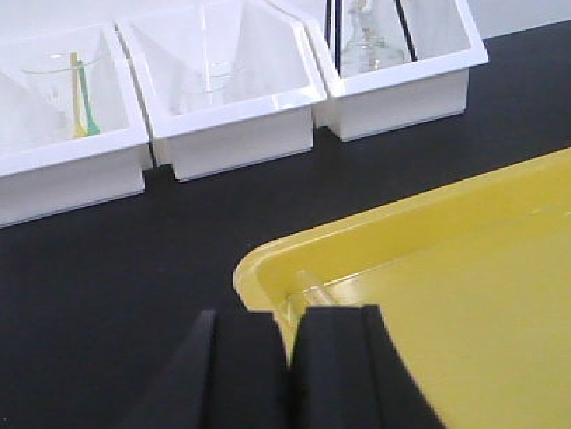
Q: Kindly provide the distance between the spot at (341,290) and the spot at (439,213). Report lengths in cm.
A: 8.7 cm
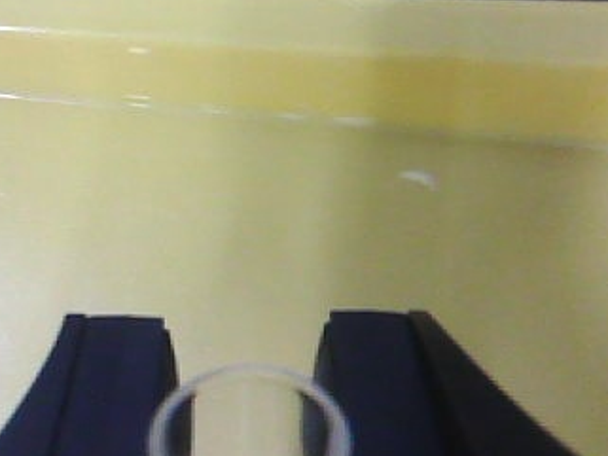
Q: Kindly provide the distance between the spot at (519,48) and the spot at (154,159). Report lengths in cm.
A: 10.6 cm
